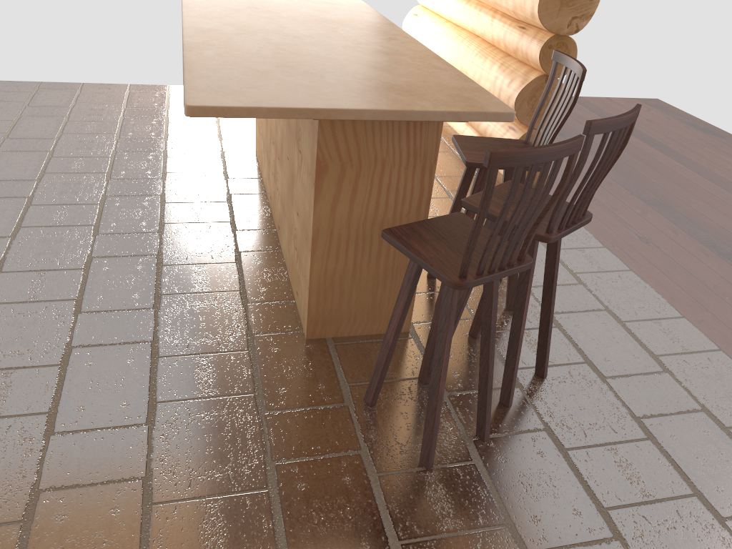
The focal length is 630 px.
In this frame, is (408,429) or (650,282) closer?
(408,429)

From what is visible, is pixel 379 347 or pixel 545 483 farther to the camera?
pixel 379 347

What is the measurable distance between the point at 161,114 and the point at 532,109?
128 inches

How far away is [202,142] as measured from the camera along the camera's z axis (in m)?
5.24

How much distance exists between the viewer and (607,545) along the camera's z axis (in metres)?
2.26

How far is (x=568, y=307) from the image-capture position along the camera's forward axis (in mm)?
3589

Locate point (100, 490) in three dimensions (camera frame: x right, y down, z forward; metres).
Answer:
(-0.94, 0.77, 2.25)

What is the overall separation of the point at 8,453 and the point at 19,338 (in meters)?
0.72

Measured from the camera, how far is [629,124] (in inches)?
90.0

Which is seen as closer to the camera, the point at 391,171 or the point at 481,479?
the point at 481,479

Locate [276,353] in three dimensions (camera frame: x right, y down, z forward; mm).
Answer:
(-424, 374, 2998)

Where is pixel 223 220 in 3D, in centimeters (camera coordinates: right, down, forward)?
(-92, -35, 410)

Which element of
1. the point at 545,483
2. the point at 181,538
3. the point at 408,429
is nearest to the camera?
the point at 181,538

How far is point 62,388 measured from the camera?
8.75ft

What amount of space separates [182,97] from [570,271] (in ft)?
13.7

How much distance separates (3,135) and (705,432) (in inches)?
204

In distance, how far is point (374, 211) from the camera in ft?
9.27

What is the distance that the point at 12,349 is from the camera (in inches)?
112

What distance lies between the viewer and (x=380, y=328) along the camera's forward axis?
3191 mm

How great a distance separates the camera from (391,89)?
2.45 meters

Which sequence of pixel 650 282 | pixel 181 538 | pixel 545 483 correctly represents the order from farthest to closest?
pixel 650 282, pixel 545 483, pixel 181 538

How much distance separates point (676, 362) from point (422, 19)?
4.70m

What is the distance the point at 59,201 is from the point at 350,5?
2.28 m
